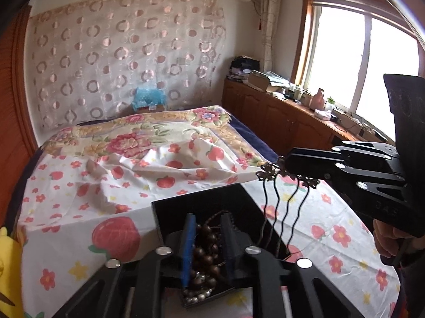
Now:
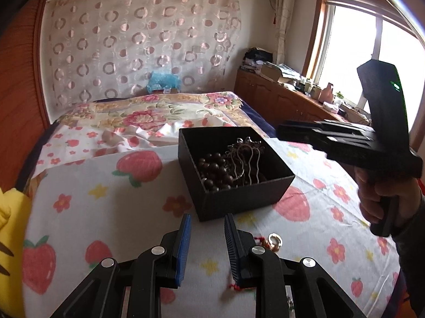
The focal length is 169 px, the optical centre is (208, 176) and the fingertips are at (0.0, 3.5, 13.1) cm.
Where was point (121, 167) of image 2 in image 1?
[96, 240]
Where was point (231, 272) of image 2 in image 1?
out of view
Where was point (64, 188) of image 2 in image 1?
[46, 262]
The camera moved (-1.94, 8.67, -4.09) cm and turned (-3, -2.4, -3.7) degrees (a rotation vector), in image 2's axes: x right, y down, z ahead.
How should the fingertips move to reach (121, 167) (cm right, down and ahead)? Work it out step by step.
Match in image 1: (96, 240)
Lens distortion: too large to triangulate
Depth: about 24.4 cm
Right of the camera: about -13.9 cm
Down from the camera: about -1.6 cm
From the fingertips = (right, down, depth) - fingertips = (-13.9, -1.6, 24.4) - (0.0, 3.5, 13.1) = (-13.9, -5.1, 11.3) cm
If I closed now, would that point be between the fingertips? no
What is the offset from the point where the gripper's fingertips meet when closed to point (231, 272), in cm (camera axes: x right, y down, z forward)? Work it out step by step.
Match in image 1: out of view, so can't triangulate
Depth: about 15.7 cm
Right of the camera: about 2.5 cm
Down from the camera: about 10.2 cm
From the fingertips = (right, down, depth) - fingertips = (2.5, 10.2, 15.7) - (0.0, 3.5, 13.1) = (2.5, 6.7, 2.6) cm
If I closed now, would that point be between the fingertips? no
